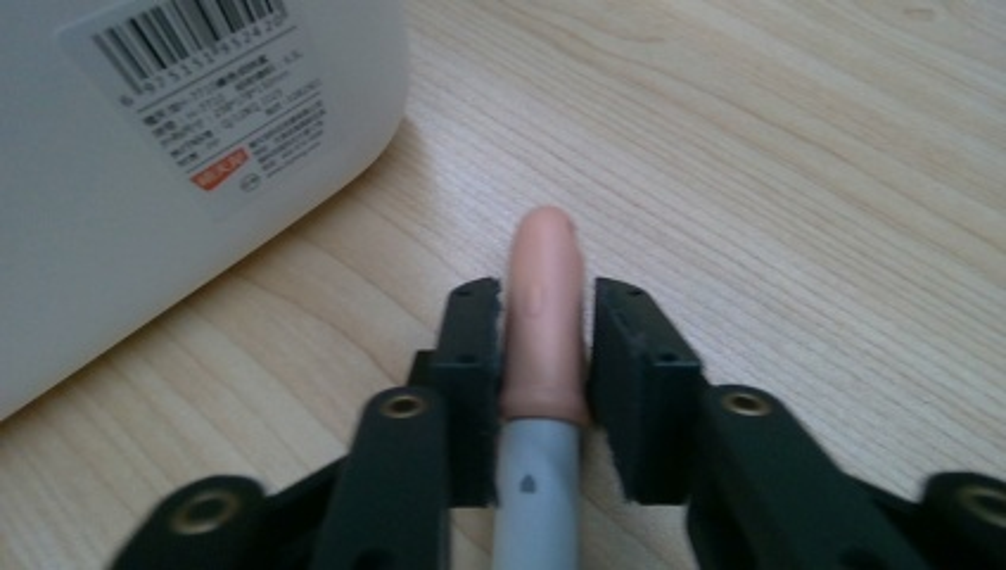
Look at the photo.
Prompt: Give the depth of the peach-orange cap at pixel <542, 369> relative to the camera. Tell me briefly.
Response: Looks like 0.08 m.

